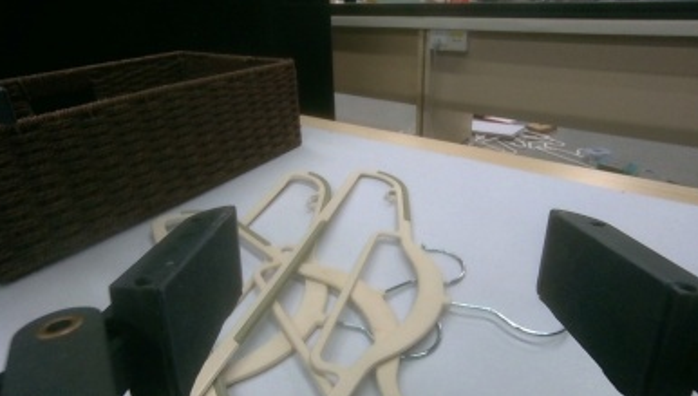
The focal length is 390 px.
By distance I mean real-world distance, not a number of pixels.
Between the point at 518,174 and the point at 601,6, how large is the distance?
1110 mm

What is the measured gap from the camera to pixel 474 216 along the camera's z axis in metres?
0.376

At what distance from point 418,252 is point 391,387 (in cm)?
12.8

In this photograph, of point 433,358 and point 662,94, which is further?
point 662,94

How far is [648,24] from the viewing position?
1157 millimetres

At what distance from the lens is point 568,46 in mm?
1342

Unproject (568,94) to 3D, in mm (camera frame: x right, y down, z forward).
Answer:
(790, -370, 1398)

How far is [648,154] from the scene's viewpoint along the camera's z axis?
178.1 cm

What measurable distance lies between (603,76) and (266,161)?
4.247 feet

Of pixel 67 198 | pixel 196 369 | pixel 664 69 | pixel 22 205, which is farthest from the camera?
pixel 664 69

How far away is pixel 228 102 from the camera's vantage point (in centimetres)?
44.9

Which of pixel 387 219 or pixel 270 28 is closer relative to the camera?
pixel 387 219

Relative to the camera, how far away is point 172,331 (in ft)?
0.221

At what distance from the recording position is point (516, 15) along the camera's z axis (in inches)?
51.58

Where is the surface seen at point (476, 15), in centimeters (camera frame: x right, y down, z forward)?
(45.0, -64.4, 138.1)

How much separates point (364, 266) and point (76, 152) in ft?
0.866

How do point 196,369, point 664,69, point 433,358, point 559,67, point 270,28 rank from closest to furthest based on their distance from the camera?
point 196,369
point 433,358
point 270,28
point 664,69
point 559,67

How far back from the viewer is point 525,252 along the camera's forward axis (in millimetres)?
324

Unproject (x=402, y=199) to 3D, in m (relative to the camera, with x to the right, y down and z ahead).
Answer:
(0.055, 0.002, 0.406)

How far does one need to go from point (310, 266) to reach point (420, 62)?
1.544m

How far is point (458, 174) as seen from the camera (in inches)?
17.96

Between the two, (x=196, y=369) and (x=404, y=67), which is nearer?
(x=196, y=369)

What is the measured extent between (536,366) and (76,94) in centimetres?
62.5
